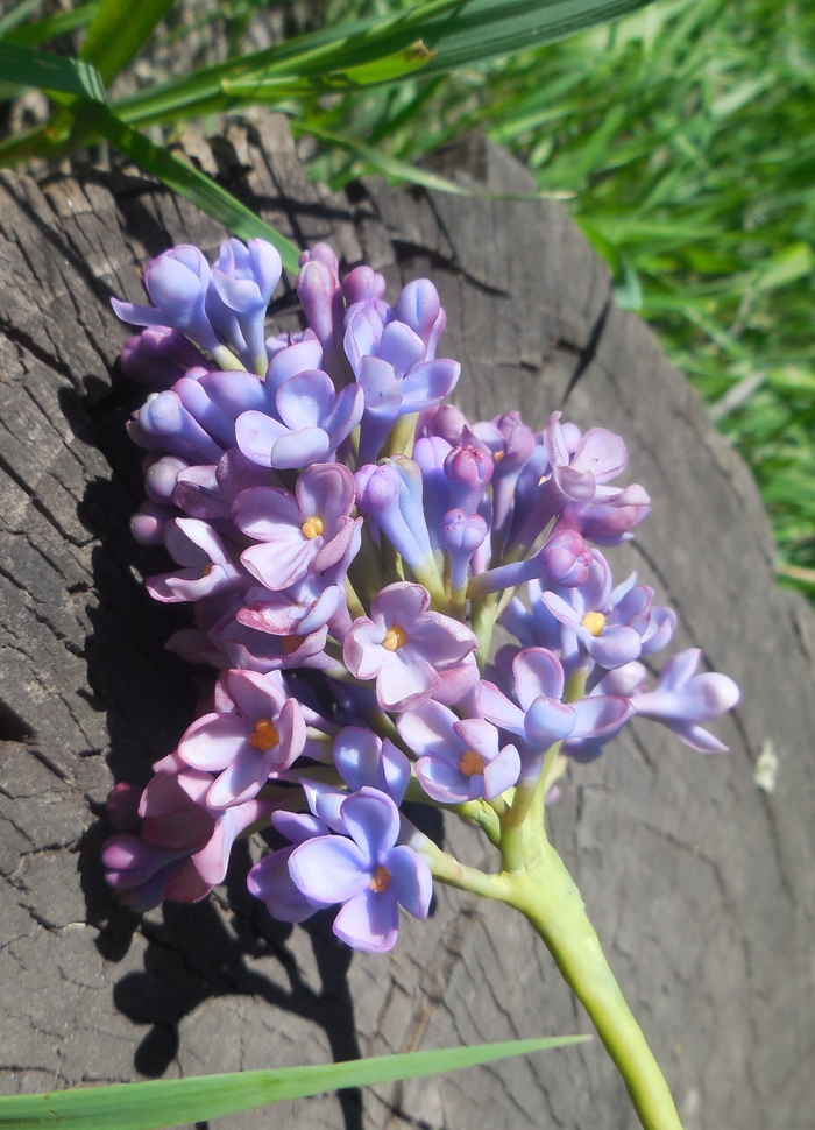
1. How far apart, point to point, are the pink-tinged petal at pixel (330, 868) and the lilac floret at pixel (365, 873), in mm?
5 mm
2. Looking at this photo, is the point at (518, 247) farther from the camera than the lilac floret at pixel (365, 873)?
yep
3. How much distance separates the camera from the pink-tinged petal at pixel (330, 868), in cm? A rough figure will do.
14 cm
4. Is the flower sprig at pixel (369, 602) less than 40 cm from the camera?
yep
